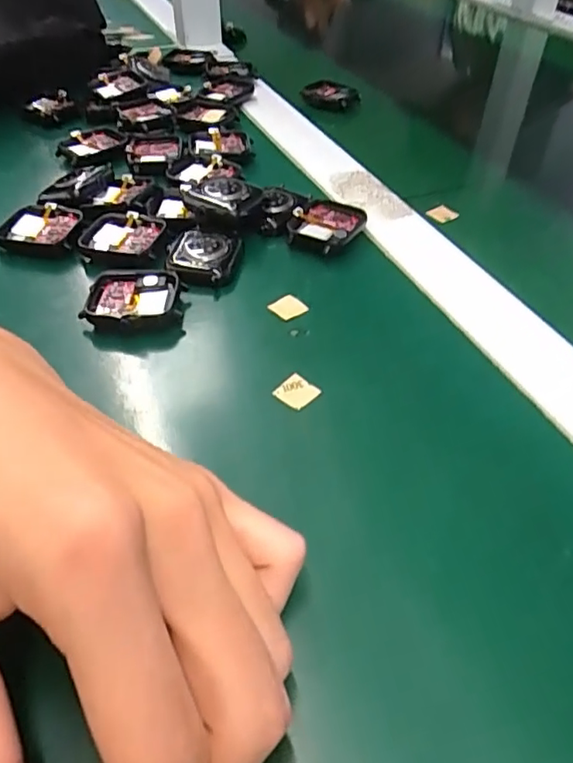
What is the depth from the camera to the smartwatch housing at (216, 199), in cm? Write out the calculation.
Opposite edges: (180, 191), (261, 201)
Real size across the view ≈ 4.8 cm
Size in the image = sqrt((261 - 180)^2 + (201 - 191)^2) = 82 px
Focal length ≈ 560 px
Distance from the camera = focal length * real size / size in the image = 560 * 4.8 / 82 = 32.8 cm
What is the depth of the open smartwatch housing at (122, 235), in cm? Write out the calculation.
Opposite edges: (80, 236), (163, 234)
Real size across the view ≈ 4.6 cm
Size in the image = sqrt((163 - 80)^2 + (236 - 234)^2) = 83 px
Distance from the camera = focal length * real size / size in the image = 560 * 4.6 / 83 = 31.0 cm
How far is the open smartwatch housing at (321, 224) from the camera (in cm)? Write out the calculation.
Opposite edges: (286, 227), (365, 226)
Real size across the view ≈ 4.6 cm
Size in the image = sqrt((365 - 286)^2 + (227 - 226)^2) = 79 px
Distance from the camera = focal length * real size / size in the image = 560 * 4.6 / 79 = 32.6 cm
